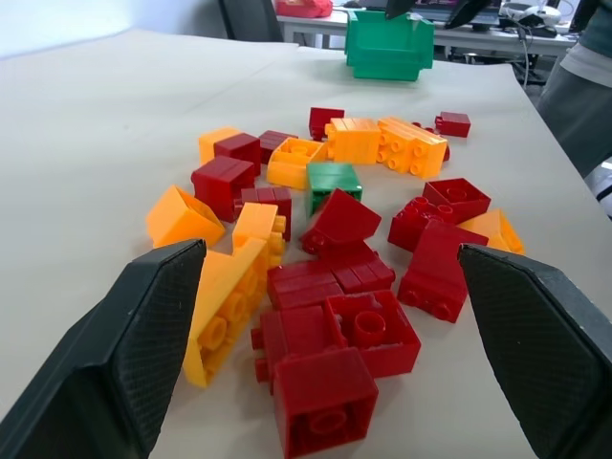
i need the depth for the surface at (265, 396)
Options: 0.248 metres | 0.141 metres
0.141 metres

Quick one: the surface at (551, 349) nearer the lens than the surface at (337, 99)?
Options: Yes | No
Yes

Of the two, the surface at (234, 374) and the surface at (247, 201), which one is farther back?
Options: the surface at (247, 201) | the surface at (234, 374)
the surface at (247, 201)

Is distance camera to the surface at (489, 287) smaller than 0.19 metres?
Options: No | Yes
Yes

